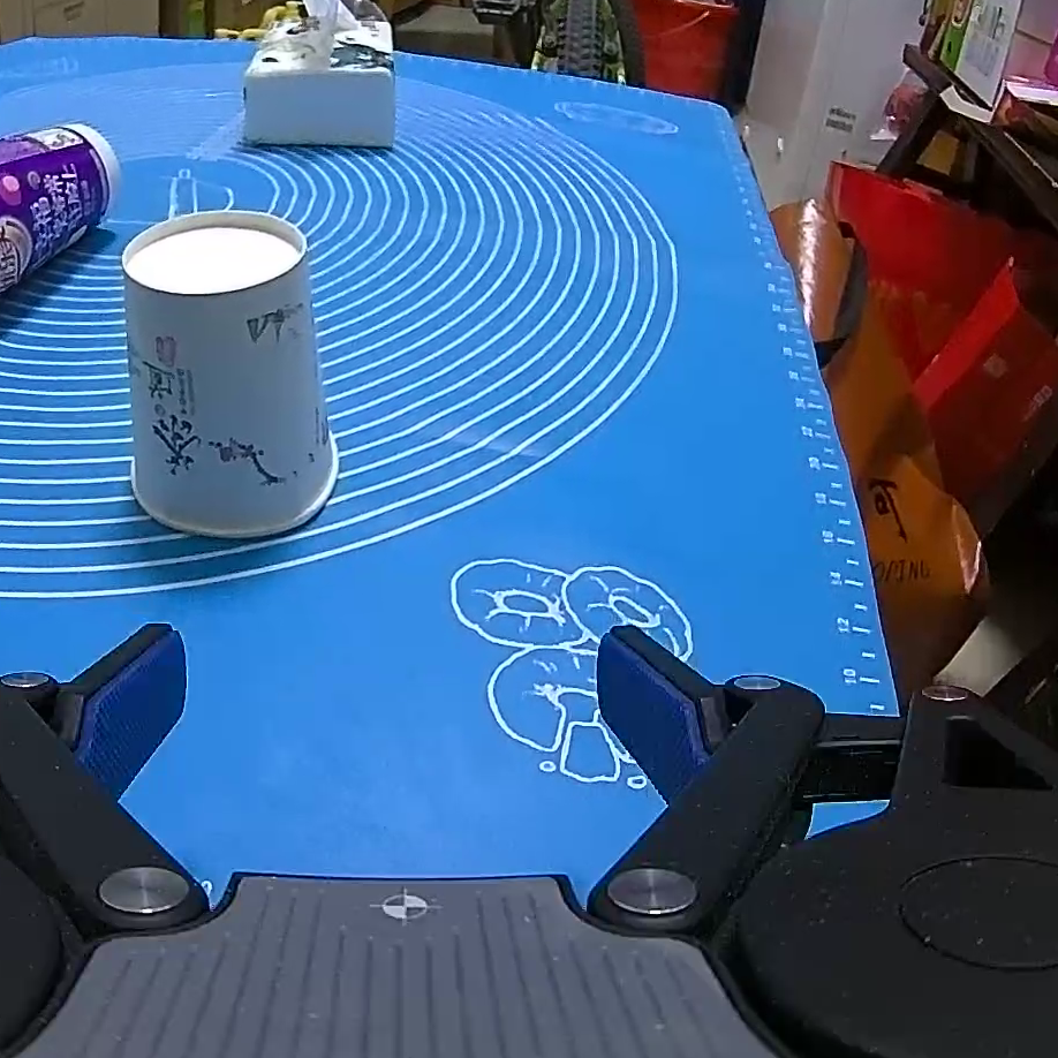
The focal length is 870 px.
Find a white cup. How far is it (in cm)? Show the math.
Position in the image: (231, 425)
Endpoints: (222, 211), (237, 537)
Span in pixels = sqrt((237 - 222)^2 + (537 - 211)^2) = 326 px
True span: about 9.3 cm
Distance from the camera = focal length * true span / span in pixels = 870 * 9.3 / 326 = 24.8 cm
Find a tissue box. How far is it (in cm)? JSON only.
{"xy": [314, 92], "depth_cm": 46.3}
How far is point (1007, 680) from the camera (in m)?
0.621
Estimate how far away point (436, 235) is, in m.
0.402
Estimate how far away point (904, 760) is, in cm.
6.9
